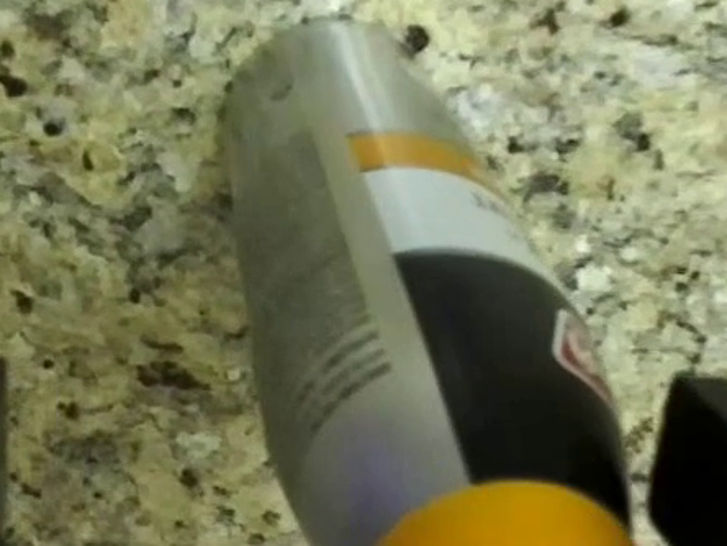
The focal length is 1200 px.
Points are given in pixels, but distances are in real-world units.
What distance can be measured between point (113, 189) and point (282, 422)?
0.454 ft

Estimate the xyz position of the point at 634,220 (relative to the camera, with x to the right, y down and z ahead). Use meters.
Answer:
(0.067, -0.013, 0.327)

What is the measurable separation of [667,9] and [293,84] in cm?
9.8

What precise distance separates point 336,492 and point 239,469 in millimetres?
187

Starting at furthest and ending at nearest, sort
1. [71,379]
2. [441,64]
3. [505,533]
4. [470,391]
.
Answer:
1. [71,379]
2. [441,64]
3. [470,391]
4. [505,533]

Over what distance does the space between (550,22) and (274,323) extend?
137mm

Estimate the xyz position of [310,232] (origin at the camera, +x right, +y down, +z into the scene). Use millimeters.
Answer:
(-9, -7, 206)

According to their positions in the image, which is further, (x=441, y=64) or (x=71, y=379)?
(x=71, y=379)

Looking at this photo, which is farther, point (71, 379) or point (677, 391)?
point (71, 379)

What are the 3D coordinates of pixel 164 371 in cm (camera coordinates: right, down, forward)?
(-5.5, 2.7, 33.0)

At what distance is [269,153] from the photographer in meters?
0.243

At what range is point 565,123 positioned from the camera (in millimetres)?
312

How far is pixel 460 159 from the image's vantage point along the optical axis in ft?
0.733

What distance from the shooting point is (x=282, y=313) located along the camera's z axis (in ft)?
0.644

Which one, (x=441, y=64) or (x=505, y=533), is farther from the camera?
(x=441, y=64)

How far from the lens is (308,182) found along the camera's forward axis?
0.219 m

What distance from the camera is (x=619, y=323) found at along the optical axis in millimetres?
341

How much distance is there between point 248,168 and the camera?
0.816 ft

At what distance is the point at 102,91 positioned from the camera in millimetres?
291

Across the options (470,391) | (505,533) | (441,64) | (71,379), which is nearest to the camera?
(505,533)

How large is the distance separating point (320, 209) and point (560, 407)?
0.199 feet

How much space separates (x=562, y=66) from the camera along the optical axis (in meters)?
0.306

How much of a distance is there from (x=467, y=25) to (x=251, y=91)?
56mm
